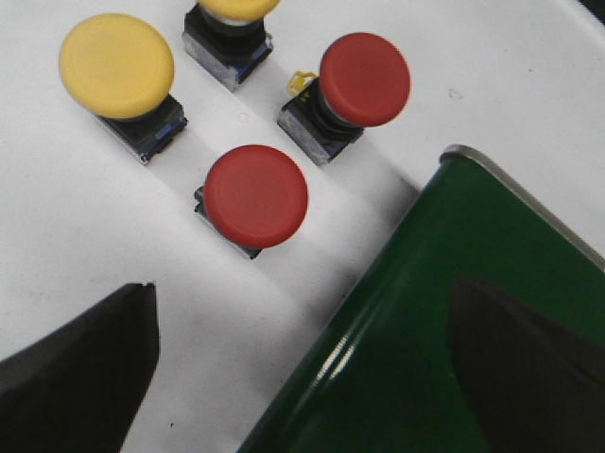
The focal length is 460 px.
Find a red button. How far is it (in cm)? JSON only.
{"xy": [364, 73], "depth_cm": 18.4}
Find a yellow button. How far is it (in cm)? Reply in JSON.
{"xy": [116, 63], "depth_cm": 16.3}
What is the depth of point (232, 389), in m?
0.227
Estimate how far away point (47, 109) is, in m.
0.226
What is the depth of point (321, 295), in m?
0.243
